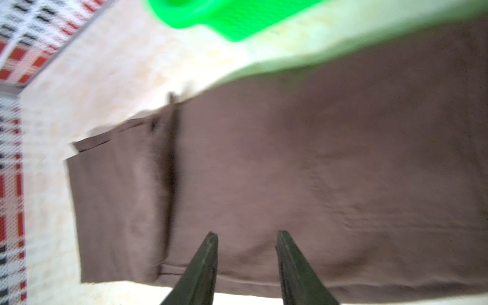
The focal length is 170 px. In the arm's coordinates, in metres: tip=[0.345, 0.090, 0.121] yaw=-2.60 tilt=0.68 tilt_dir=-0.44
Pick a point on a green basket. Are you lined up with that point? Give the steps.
Green basket: pixel (211, 13)
Spot straight below the gripper: (282, 209)
Offset right in the picture ~ -0.040 m
Offset up in the picture ~ 0.161 m
Picture right, in the arm's axes = (cos(yaw), sin(yaw)) = (cos(-2.60), sin(-2.60)) = (-0.857, -0.516)
Picture up, in the arm's axes = (-sin(yaw), cos(yaw)) = (0.516, -0.857)
Move = offset right * picture right + offset up * picture up = -0.040 * (-0.857, -0.516) + 0.161 * (0.516, -0.857) = (0.117, -0.117) m
New position = tip + move = (0.345, 0.090) + (0.117, -0.117) = (0.462, -0.027) m
Distance to move = sqrt(0.117**2 + (-0.117)**2) = 0.165 m
Lined up (within 0.02 m)? 0.165 >= 0.02, so no
